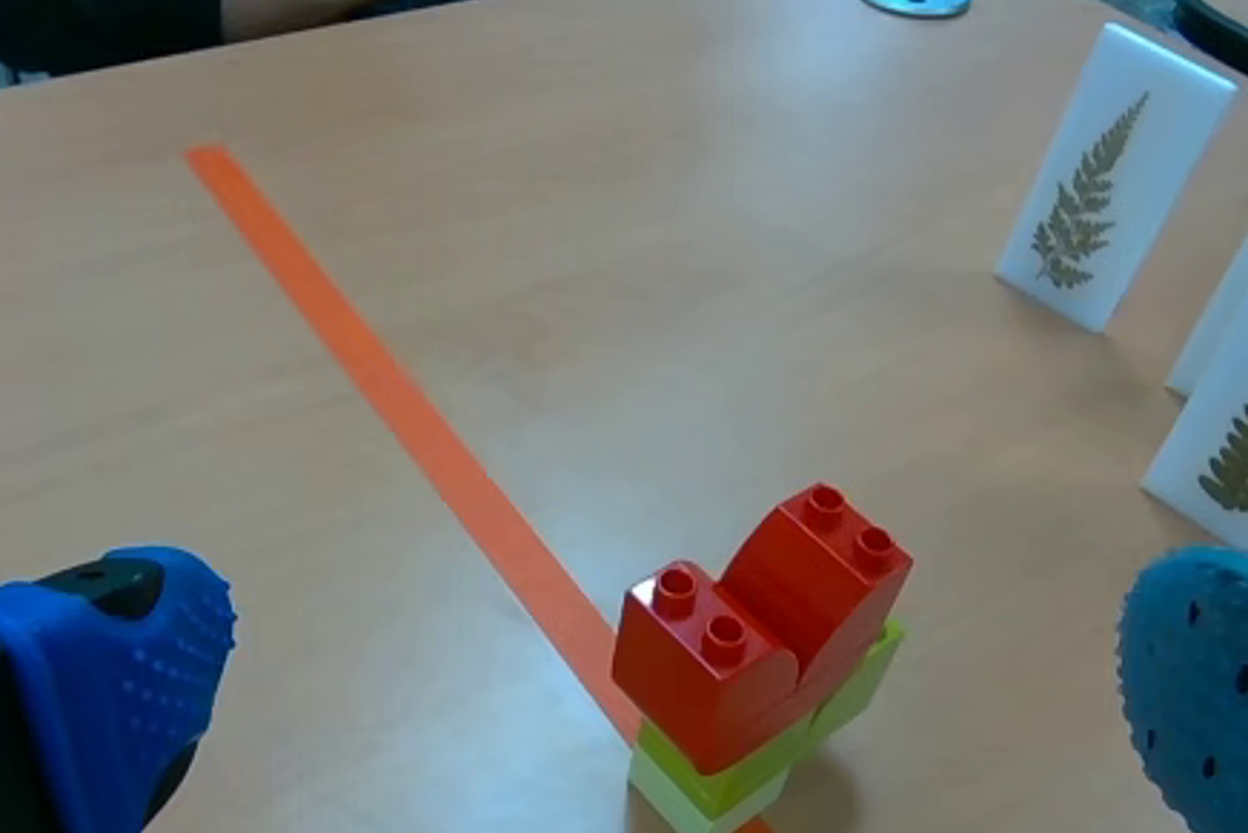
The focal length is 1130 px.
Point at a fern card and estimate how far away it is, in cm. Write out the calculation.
Pixel: (1140, 121)
Opposite edges: (1044, 303), (1172, 56)
Apparent size = sqrt((1172 - 1044)^2 + (303 - 56)^2) = 278 px
Actual size ≈ 11.0 cm
Distance from the camera = focal length * actual size / apparent size = 1130 * 11.0 / 278 = 44.7 cm
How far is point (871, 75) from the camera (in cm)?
63.0
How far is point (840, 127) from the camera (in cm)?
58.8
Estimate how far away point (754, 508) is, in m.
0.401
